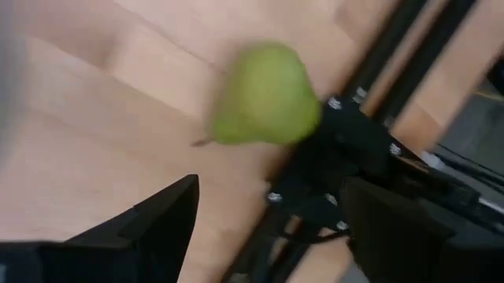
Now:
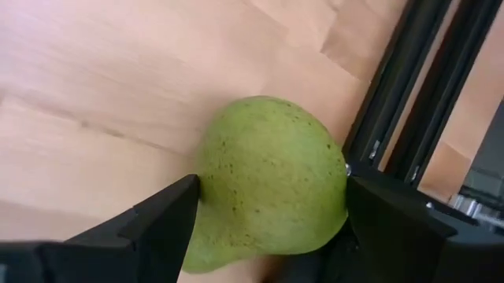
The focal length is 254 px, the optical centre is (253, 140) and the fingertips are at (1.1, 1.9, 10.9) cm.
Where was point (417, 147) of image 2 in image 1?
[392, 102]
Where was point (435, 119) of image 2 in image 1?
[410, 82]
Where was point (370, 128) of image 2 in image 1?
[359, 81]
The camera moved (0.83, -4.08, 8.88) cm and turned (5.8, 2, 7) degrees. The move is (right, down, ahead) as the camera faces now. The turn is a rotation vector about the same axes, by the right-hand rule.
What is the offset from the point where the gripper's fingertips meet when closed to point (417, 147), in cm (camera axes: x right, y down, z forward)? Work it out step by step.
In image 1: (392, 102)
Lens distortion: small
Corrected for the turn = (392, 102) rotated by (-5.8, -2, -7) degrees = (375, 113)
Parallax in x = 375 - 417 = -42 px
Pixels from centre = 375 - 253 = 122 px
Depth = (focal length * move right - pixels from centre * move ahead) / parallax = (254 * 0.83 - 122 * 8.88) / (-42) = (210.82 - 1083.36) / (-42) = -872.54 / (-42) = 20.8 cm
Right of the camera = (x - centre x) * depth / focal length = (417 - 253) * 20.8 / 254 = 13.4 cm
Down from the camera = (y - centre y) * depth / focal length = (147 - 140) * 20.8 / 254 = 0.6 cm
From the fingertips = (right, down, depth) - fingertips = (13.4, 0.6, 20.8) - (1.1, 1.9, 10.9) = (12.3, -1.3, 9.9) cm
Is that point where the fingertips would close? no
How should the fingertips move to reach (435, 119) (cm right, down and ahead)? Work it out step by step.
In image 1: (410, 82)
Lens distortion: small
Corrected for the turn = (410, 82) rotated by (-5.8, -2, -7) degrees = (389, 92)
Parallax in x = 389 - 435 = -46 px
Pixels from centre = 389 - 253 = 136 px
Depth = (focal length * move right - pixels from centre * move ahead) / parallax = (254 * 0.83 - 136 * 8.88) / (-46) = (210.82 - 1207.68) / (-46) = -996.86 / (-46) = 21.7 cm
Right of the camera: about 15.7 cm
Down from the camera: about -1.8 cm
From the fingertips = (right, down, depth) - fingertips = (15.7, -1.8, 21.7) - (1.1, 1.9, 10.9) = (14.6, -3.7, 10.8) cm
Is that point where the fingertips would close? no
